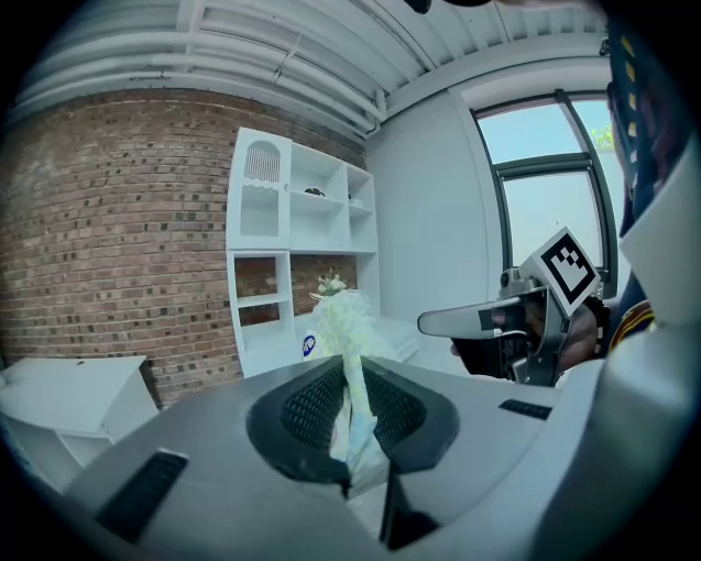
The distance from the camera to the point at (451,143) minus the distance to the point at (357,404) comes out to 88.1 centimeters.
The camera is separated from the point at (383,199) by 148.2 centimeters.
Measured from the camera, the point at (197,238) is 74.2 centimeters away.
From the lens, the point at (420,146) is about 115.7 centimeters away.
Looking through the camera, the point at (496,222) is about 88.0 centimeters away.
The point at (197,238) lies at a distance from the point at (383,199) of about 150.8 centimeters.
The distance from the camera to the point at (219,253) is 83.6 centimeters.
